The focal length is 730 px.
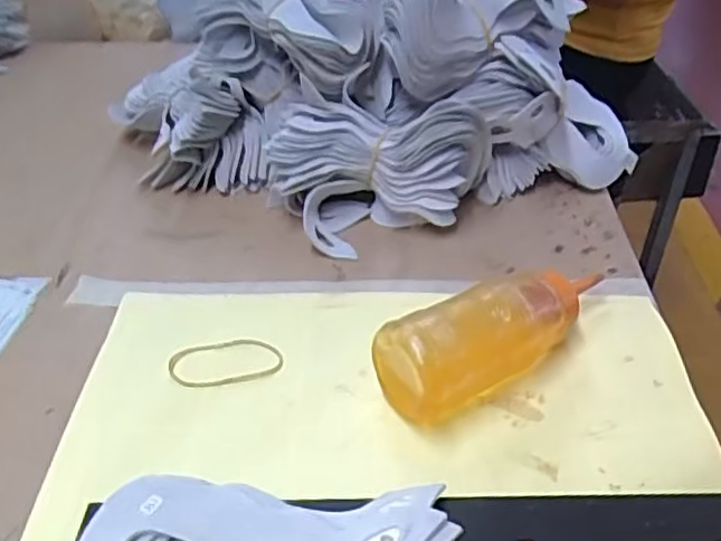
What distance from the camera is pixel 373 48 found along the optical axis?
1.643ft

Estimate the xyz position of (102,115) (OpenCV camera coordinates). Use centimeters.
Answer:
(-20.3, -12.2, 58.4)

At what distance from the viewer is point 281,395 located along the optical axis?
1.236 feet

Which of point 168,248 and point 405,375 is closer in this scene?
point 405,375

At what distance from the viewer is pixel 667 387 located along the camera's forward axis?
1.229 feet

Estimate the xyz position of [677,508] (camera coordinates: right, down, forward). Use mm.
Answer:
(133, 100, 299)

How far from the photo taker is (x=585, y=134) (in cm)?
50.9

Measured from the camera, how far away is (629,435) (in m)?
0.355

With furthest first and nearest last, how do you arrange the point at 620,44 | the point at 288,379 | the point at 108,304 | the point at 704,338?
the point at 704,338 → the point at 620,44 → the point at 108,304 → the point at 288,379

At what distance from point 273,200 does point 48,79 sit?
11.52 inches

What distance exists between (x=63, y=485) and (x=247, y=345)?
0.112 m

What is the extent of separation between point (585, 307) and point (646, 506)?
14.5 centimetres

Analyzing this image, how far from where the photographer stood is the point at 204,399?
1.225ft

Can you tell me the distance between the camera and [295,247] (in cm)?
46.8

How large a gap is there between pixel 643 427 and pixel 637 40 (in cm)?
84.6

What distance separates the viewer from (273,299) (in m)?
0.435

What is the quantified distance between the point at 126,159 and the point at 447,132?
9.69 inches

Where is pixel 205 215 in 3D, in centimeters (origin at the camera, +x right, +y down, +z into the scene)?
(-10.4, -3.7, 49.5)

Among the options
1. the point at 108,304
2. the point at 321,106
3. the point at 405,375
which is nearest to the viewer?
the point at 405,375

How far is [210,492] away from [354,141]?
258 mm

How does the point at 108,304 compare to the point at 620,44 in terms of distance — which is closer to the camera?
the point at 108,304

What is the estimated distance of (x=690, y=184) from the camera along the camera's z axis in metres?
1.217

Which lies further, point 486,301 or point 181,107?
point 181,107
